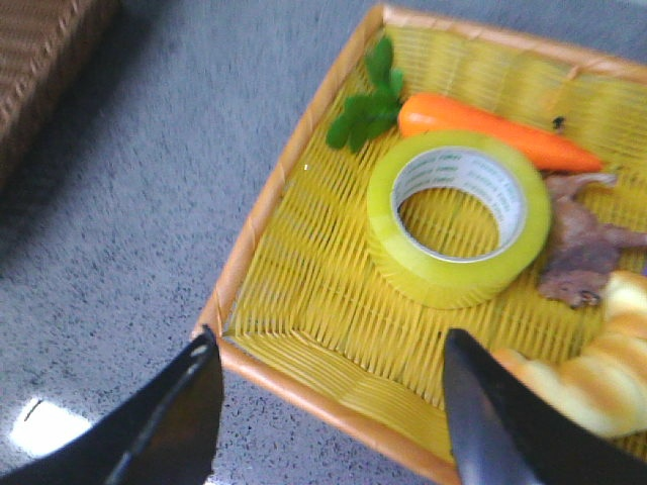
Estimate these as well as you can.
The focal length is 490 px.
Estimate how far from the lens the spot at (35, 439) is. Tell me briefly. Its depth is about 318 mm.
Tell me the distance from the viewpoint to the spot at (524, 250). Tell me briefly. 293 mm from the camera.
How far is the spot at (333, 299) from me, looking through this camera? Tell me briefly. The depth is 334 mm.
Compared with the spot at (598, 49), is the spot at (626, 260) farther from the camera? no
What's the depth of the spot at (386, 55) in this frame? Tell me briefly. Estimated at 368 mm.
What's the z-distance of the spot at (620, 50) from the camera? Tell me briefly. Maybe 412 mm.
